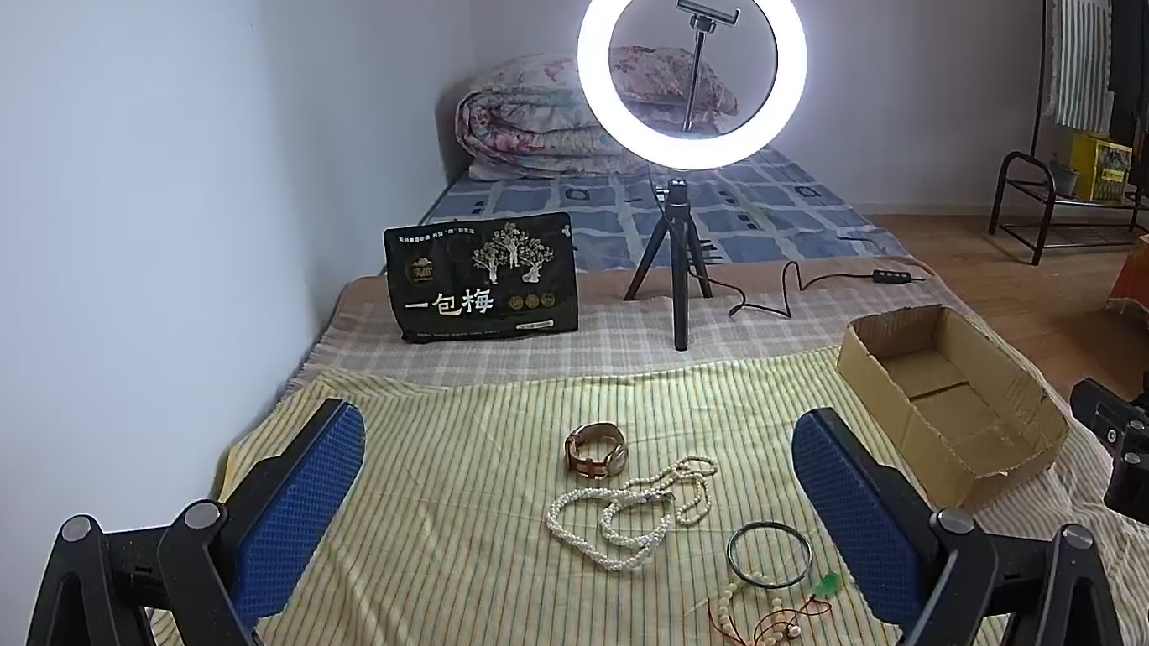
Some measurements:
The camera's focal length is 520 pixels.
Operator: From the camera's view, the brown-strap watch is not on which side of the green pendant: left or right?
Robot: right
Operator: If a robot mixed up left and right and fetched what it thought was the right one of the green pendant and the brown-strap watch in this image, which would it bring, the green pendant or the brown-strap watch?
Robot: the brown-strap watch
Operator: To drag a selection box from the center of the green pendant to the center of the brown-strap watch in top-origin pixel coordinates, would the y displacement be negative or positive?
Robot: negative
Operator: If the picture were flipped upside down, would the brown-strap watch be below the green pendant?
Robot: yes
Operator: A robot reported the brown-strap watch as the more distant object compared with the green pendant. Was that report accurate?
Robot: yes
